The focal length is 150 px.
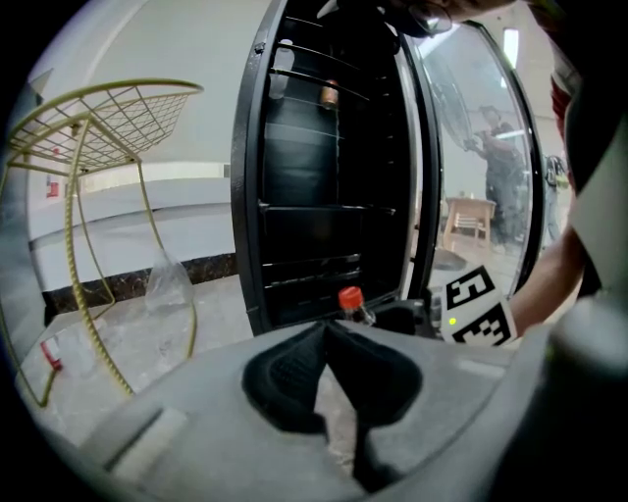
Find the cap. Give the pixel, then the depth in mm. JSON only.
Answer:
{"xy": [350, 298], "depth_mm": 172}

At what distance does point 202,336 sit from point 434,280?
0.802 meters

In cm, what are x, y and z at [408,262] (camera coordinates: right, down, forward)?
(22.0, 3.5, 33.6)

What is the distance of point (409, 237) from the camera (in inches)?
12.38

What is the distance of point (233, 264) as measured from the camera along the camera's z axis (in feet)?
1.862

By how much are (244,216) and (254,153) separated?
0.280ft

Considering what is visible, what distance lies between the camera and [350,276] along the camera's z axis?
442mm

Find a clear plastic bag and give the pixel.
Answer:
[166,283]

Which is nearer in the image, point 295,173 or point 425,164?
point 425,164

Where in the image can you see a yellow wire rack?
(98, 127)

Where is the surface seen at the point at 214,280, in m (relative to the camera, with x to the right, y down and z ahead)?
(-0.424, 0.131, 0.513)

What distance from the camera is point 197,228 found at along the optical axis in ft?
1.513

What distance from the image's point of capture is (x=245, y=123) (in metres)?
0.149

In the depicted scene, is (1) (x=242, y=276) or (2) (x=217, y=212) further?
(2) (x=217, y=212)

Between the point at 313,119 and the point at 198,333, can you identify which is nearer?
the point at 198,333

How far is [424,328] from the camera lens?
0.141 meters

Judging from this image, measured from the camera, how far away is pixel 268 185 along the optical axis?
458 millimetres

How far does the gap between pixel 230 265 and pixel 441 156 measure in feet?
2.476

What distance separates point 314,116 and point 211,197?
19.55 inches

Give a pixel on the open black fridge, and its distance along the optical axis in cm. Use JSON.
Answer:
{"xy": [325, 195], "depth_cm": 55.0}

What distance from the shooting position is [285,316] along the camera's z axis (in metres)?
0.265
